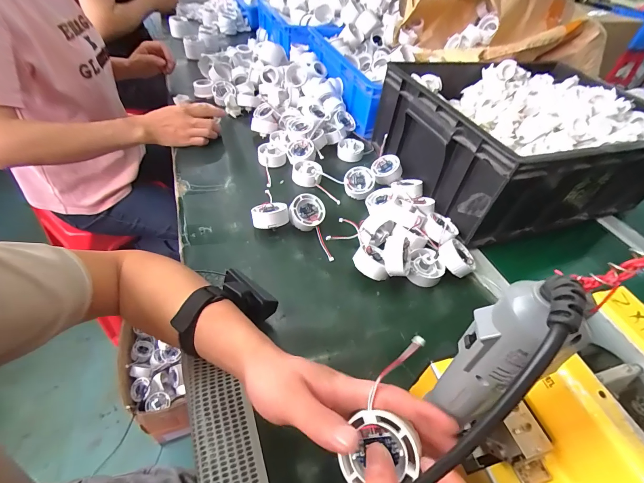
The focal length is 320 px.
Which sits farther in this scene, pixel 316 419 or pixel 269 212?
pixel 269 212

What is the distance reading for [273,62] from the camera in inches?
36.77

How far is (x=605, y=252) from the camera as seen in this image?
0.70 meters

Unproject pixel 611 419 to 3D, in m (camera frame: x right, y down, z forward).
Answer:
(0.192, 0.118, 0.212)

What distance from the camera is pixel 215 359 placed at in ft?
0.98

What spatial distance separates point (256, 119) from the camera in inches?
28.03

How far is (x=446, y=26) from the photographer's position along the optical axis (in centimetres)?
94.2

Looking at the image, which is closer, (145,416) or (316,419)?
(316,419)

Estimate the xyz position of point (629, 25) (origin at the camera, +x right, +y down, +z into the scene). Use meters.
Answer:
(1.320, -0.928, 1.374)

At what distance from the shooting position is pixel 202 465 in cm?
28.7

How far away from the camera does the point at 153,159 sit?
93.8 cm

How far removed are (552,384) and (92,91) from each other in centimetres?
89.8

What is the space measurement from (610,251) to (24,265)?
3.214ft

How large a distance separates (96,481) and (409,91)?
0.75 m

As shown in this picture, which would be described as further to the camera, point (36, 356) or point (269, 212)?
point (36, 356)

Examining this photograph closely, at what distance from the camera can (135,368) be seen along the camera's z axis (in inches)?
32.42

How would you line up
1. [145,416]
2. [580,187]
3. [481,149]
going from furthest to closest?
[145,416] → [580,187] → [481,149]

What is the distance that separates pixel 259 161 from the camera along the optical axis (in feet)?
2.07

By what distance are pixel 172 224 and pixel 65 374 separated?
66.4cm

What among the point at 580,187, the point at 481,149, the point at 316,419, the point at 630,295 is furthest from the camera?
the point at 580,187

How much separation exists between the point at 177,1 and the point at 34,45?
0.98 meters

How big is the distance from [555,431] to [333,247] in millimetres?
324

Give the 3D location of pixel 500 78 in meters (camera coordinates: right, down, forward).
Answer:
(0.352, -0.322, 0.631)
